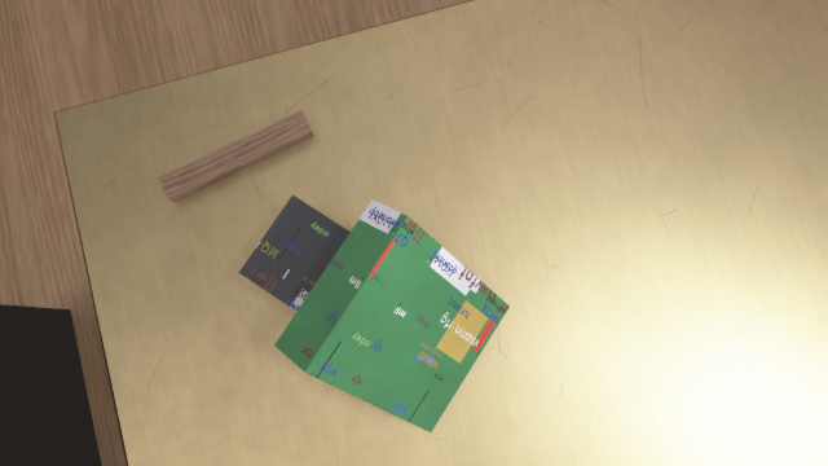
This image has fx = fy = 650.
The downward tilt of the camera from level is 81°.
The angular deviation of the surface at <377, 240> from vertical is 50°.
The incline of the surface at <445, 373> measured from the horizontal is 50°.
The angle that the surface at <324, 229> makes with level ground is 0°.
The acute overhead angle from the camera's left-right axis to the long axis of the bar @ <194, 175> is 27°.
